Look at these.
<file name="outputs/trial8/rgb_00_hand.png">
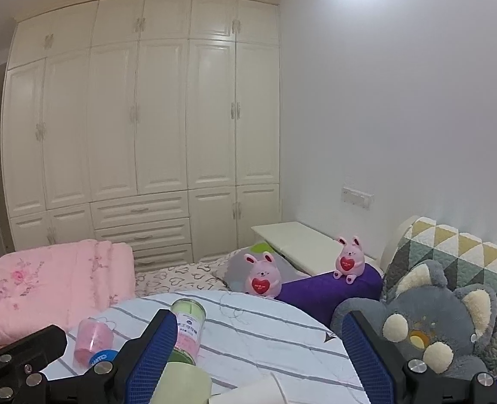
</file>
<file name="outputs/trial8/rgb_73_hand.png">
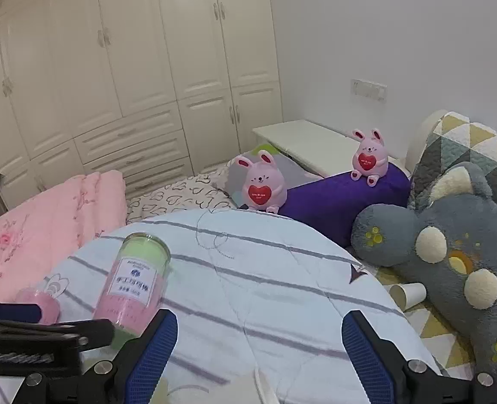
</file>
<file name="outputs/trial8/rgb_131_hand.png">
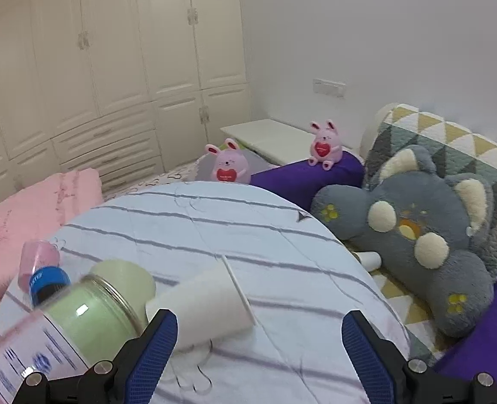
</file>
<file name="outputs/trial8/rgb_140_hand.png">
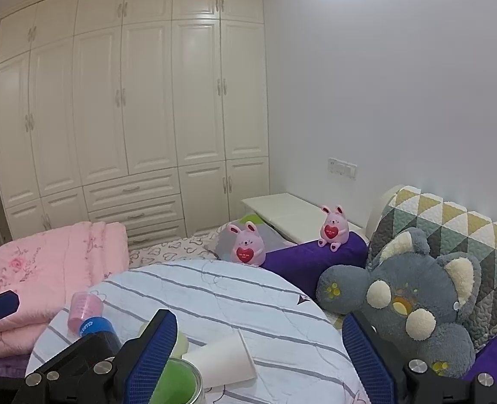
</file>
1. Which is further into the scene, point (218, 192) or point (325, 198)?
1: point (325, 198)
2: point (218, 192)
2
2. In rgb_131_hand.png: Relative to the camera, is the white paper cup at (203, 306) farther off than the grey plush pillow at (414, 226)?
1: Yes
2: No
2
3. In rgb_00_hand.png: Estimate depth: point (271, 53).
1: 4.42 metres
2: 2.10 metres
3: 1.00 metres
2
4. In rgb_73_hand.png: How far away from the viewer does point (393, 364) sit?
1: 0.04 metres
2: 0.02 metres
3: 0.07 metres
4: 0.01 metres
3
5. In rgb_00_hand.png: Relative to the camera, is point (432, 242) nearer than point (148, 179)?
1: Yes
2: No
1
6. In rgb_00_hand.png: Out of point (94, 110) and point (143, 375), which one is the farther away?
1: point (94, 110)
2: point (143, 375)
1
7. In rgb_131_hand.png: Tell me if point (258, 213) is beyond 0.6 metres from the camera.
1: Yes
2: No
2
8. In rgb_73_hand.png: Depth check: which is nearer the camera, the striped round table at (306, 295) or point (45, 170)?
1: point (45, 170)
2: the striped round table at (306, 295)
2
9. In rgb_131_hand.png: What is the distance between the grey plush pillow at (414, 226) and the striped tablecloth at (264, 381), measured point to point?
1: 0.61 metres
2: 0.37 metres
1
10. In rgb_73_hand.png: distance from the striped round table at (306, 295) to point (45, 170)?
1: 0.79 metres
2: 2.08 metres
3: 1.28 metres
2
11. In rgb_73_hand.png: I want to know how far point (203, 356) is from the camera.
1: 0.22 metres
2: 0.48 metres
1
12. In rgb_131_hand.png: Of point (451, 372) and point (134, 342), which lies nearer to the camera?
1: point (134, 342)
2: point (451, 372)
1
